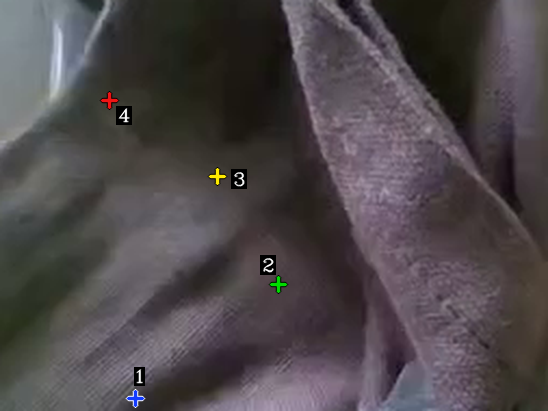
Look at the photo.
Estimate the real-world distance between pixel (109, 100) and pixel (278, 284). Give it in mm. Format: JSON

{"value_mm": 49}

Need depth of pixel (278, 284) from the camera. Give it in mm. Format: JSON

{"value_mm": 125}

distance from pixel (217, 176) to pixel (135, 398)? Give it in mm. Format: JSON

{"value_mm": 43}

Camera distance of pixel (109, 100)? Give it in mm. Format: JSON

{"value_mm": 143}

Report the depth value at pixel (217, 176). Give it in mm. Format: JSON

{"value_mm": 139}

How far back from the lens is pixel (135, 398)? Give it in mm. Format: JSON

{"value_mm": 128}

